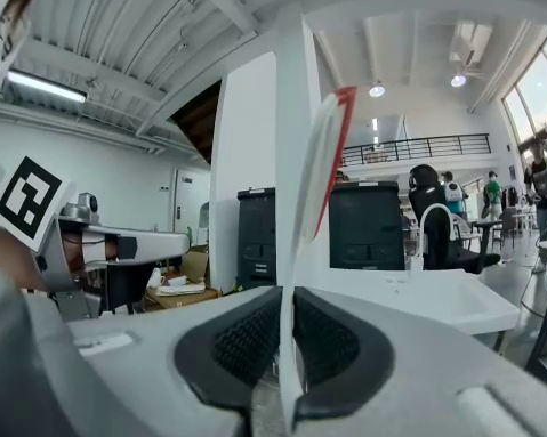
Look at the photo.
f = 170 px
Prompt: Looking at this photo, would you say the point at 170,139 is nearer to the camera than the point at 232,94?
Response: No

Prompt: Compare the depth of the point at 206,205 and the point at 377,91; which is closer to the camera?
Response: point at 206,205

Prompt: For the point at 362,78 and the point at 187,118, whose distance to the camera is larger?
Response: point at 362,78

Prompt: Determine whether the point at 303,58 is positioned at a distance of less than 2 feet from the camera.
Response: No

